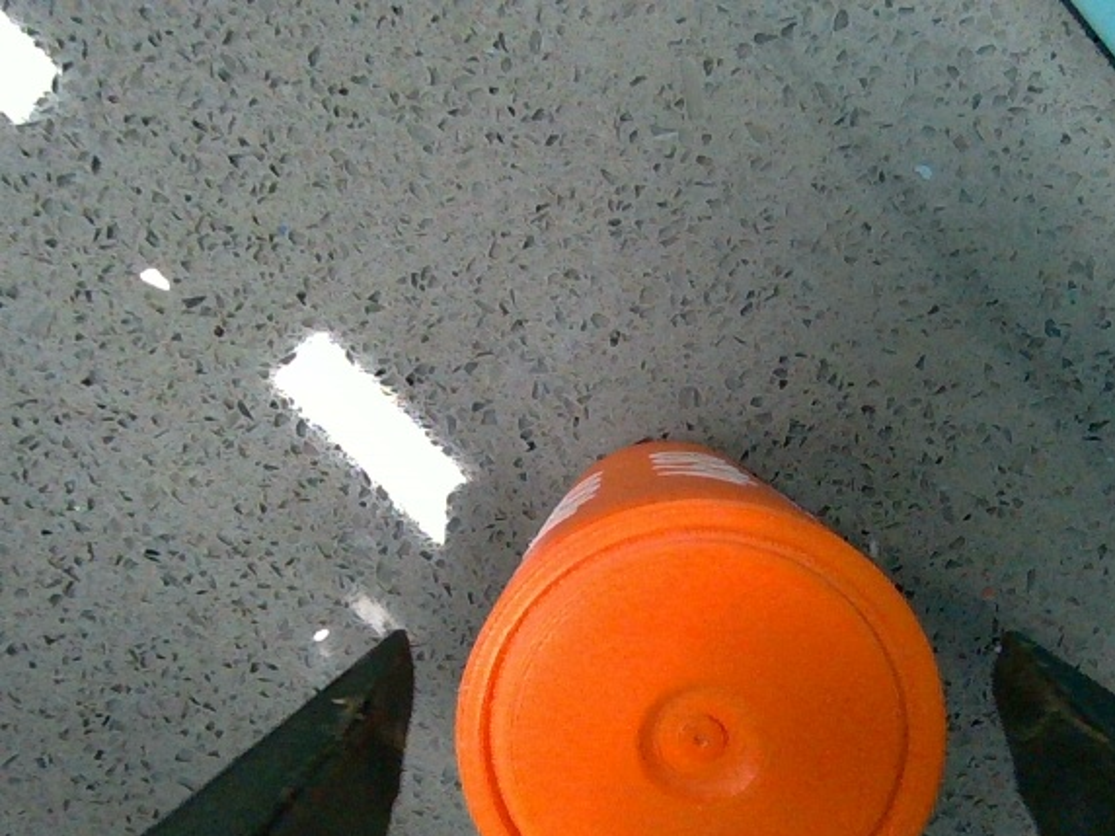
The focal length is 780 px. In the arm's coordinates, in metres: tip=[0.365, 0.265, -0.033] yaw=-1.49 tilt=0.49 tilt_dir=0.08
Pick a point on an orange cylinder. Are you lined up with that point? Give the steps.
Orange cylinder: at (702, 729)
Where the gripper would land: (686, 651)
Gap right in the image ≈ -0.001 m
Gap up in the image ≈ 0.000 m
Image right, in the arm's axes = (cos(yaw), sin(yaw)) = (cos(-1.49), sin(-1.49)) = (0.081, -0.997)
Image up, in the arm's axes = (-sin(yaw), cos(yaw)) = (0.997, 0.081)
Move = gap right × image right + gap up × image up = -0.001 × (0.081, -0.997) + 0.000 × (0.997, 0.081) = (0.000, 0.001) m
Target = tip + move = (0.365, 0.265) + (0.000, 0.001) = (0.365, 0.266) m
Length of the move = √(0.000² + 0.001²) = 0.001 m
Lined up (within 0.02 m)? 0.001 < 0.02, so yes
